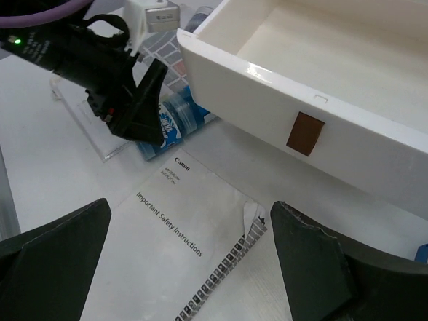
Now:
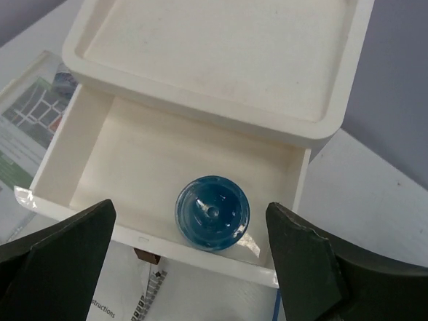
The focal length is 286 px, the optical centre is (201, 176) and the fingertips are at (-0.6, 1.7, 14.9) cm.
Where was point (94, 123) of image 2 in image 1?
[253, 20]
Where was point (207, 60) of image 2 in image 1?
out of view
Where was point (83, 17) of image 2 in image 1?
out of view
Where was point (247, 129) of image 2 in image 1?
out of view
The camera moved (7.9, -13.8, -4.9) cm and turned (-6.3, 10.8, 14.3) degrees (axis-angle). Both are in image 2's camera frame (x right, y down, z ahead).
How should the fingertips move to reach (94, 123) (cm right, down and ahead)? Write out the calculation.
Same point in image 1: (253, 20)
Lens distortion: small
With the camera's turn undone = (253, 20) rotated by (6.3, -10.8, -14.3) degrees = (154, -25)
Disparity in y = -25 - 123 = -148 px
Pixels from centre = -25 - 176 = -201 px
Depth = (focal length * move down - pixels from centre * move ahead) / disparity = (286 * (-13.8) - (-201) * (-4.9)) / (-148) = (-3946.8 - 984.9) / (-148) = -4931.7 / (-148) = 33.3 cm
Right of the camera = (x - centre x) * depth / focal length = (94 - 201) * 33.3 / 286 = -12.5 cm
Down from the camera = (y - centre y) * depth / focal length = (123 - 176) * 33.3 / 286 = -6.2 cm
Offset = (right, down, depth) - fingertips = (-12.5, -6.2, 33.3) - (-0.6, 1.7, 14.9) = (-11.9, -7.9, 18.4) cm
Between the fingers? no
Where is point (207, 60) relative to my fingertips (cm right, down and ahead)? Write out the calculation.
Same point in image 1: out of view, so can't triangulate
Depth by eye: about 27.6 cm
Right of the camera = (x - centre x) * depth / focal length = (207 - 201) * 27.6 / 286 = 0.6 cm
Down from the camera = (y - centre y) * depth / focal length = (60 - 176) * 27.6 / 286 = -11.2 cm
Offset = (right, down, depth) - fingertips = (0.6, -11.2, 27.6) - (-0.6, 1.7, 14.9) = (1.2, -12.9, 12.7) cm
Between the fingers? no
